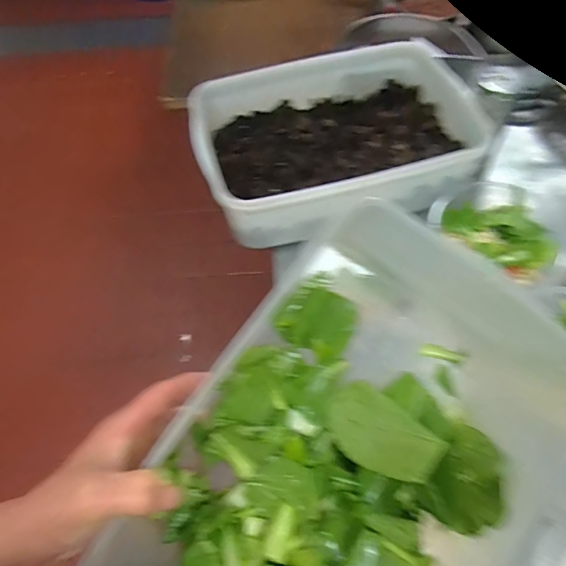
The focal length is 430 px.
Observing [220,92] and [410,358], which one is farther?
[220,92]

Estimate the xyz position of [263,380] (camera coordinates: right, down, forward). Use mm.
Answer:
(-16, 80, 351)

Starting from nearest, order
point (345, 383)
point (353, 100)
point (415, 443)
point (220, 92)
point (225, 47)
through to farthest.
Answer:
point (415, 443) → point (345, 383) → point (220, 92) → point (353, 100) → point (225, 47)

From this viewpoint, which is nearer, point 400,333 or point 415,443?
point 415,443

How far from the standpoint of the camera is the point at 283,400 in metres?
0.352

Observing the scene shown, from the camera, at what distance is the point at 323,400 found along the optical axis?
0.358m

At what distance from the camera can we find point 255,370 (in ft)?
1.152

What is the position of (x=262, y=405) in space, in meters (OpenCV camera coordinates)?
(-0.016, 0.099, 0.347)

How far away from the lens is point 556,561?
419mm

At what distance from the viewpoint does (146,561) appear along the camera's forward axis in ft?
1.025

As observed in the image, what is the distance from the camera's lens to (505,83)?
23.14 inches

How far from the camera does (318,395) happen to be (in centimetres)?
35.9

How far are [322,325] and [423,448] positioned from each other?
4.80 inches

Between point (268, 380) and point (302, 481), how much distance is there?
0.287 ft

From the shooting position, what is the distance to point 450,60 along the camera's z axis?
2.215ft

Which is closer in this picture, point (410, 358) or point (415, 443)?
point (415, 443)

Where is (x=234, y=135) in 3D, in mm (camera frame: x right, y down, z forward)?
(-78, -236, 685)

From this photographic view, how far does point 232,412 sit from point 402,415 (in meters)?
0.135

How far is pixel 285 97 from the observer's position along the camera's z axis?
69.1 cm

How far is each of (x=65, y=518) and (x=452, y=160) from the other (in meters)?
0.550

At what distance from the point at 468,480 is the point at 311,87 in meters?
0.605

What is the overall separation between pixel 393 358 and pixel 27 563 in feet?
0.963

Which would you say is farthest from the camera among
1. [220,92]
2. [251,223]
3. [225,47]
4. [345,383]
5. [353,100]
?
[225,47]
